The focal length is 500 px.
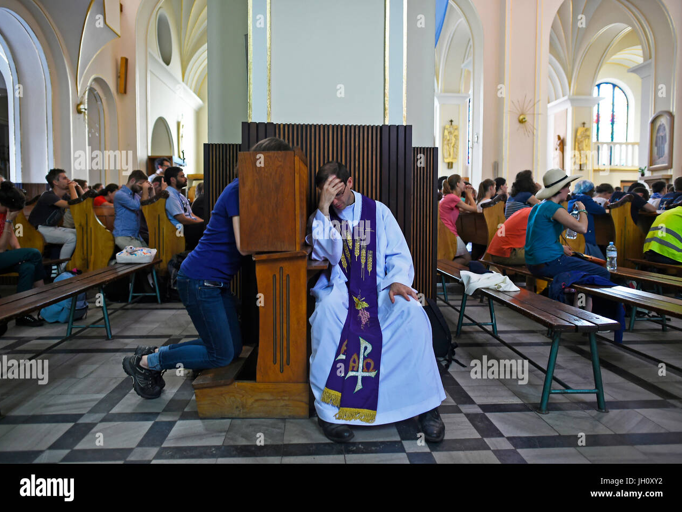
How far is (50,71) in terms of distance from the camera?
367 inches

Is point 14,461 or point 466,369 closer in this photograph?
point 14,461

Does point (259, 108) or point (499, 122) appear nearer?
point (259, 108)

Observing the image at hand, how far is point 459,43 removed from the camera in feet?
52.5

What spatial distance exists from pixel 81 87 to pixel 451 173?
12.2 m

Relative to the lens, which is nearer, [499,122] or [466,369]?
[466,369]

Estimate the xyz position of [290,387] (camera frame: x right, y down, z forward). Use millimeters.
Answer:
(-267, 693, 2629)

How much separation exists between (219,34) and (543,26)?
9749 millimetres

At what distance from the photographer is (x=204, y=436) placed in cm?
239

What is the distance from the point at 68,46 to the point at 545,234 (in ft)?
30.9

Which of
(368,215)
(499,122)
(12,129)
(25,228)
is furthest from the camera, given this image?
(499,122)

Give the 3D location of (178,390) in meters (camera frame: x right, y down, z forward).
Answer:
(-0.98, 0.81, 3.02)

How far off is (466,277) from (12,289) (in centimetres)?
523

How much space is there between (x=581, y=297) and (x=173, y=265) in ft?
14.0

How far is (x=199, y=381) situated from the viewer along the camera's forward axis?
2.60 m

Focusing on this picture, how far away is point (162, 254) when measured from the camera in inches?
237

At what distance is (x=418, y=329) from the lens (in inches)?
100

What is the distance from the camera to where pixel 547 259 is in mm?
4187

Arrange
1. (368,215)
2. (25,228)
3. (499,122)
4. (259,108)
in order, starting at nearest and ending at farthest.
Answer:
(368,215), (259,108), (25,228), (499,122)

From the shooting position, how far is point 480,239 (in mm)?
6194

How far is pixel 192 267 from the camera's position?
2.65 m

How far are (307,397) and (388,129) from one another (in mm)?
2088
